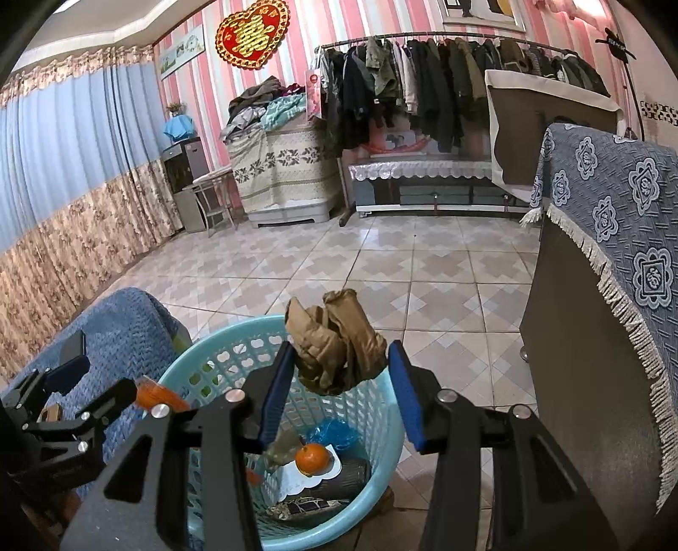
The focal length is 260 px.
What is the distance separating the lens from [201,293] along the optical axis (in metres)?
1.38

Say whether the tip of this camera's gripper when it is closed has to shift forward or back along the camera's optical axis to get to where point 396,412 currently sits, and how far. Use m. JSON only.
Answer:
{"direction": "forward", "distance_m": 0.042}

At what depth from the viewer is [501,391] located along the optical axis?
60.9cm

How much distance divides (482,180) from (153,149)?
10.499 feet

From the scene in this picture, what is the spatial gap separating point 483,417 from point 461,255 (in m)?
1.34

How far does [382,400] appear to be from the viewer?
0.20 metres

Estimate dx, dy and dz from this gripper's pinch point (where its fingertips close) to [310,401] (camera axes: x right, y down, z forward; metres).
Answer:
(-0.044, 0.139, 0.214)

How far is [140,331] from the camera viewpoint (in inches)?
13.52

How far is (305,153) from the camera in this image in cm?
167.0

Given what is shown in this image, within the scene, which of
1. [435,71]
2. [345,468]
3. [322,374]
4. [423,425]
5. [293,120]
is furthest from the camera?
[293,120]

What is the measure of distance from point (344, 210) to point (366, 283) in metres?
1.06

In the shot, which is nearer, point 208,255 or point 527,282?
point 527,282

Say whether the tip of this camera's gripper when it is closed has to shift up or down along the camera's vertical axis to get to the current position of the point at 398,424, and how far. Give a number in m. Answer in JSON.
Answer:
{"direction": "down", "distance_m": 0.067}

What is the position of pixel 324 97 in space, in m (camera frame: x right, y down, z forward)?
(-0.107, -1.164, 1.391)

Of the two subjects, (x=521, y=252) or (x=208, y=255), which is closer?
(x=521, y=252)

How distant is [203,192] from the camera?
2293 millimetres

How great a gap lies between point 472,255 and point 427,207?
0.62m

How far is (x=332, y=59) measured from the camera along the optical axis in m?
1.24

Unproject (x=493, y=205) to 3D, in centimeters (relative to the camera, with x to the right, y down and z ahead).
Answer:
(107.1, -50.9, 156.1)

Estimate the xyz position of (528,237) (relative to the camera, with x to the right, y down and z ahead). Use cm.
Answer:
(115.8, -25.2, 129.9)

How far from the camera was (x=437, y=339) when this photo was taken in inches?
32.97

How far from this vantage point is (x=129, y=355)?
0.898ft

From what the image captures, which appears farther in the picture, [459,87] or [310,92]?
[310,92]

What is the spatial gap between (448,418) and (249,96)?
7.182 ft

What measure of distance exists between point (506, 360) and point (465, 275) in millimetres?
502

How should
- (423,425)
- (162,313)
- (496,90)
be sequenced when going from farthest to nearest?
(496,90) > (162,313) > (423,425)

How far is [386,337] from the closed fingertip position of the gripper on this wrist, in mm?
801
